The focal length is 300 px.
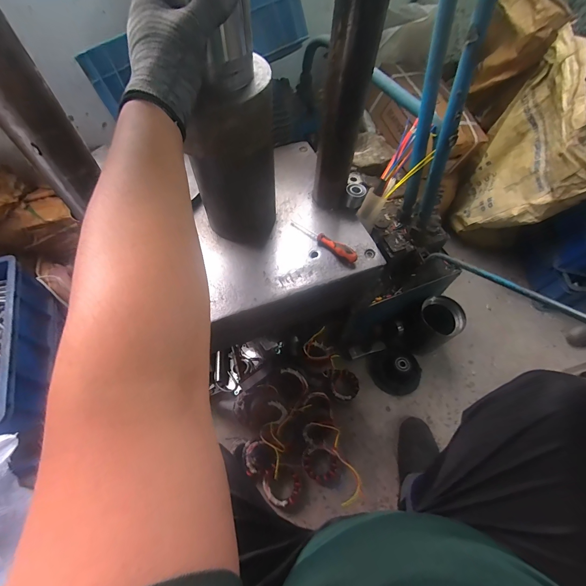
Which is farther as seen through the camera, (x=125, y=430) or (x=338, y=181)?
(x=338, y=181)

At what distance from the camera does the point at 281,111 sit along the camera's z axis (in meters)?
0.791

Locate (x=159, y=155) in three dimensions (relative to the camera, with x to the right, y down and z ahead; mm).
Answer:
(-107, -109, 239)

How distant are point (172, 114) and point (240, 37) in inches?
5.60

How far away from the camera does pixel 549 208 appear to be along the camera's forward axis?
79.6 centimetres

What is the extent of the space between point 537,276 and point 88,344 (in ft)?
4.290

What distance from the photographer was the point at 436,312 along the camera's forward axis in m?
0.862

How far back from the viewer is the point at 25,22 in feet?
2.367

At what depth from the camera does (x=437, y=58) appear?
47.2 cm

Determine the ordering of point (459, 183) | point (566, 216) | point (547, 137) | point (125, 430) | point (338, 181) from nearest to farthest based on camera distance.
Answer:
1. point (125, 430)
2. point (338, 181)
3. point (547, 137)
4. point (566, 216)
5. point (459, 183)

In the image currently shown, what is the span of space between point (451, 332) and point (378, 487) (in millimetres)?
457

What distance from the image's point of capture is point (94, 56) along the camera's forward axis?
1.817 feet

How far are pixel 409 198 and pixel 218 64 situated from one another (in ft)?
1.566

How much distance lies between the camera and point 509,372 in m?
0.901

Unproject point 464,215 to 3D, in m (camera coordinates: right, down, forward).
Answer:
(0.597, -0.268, 1.043)

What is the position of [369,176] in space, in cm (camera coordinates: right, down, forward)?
(19.5, -29.7, 76.3)

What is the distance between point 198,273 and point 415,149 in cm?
54.6

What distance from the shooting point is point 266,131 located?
42.4 centimetres

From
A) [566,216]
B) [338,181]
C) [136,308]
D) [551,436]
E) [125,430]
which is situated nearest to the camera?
[125,430]

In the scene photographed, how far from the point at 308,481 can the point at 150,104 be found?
82.7 centimetres

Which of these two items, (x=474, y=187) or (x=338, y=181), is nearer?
(x=338, y=181)

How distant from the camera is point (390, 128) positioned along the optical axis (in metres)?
1.041

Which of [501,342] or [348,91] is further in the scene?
[501,342]
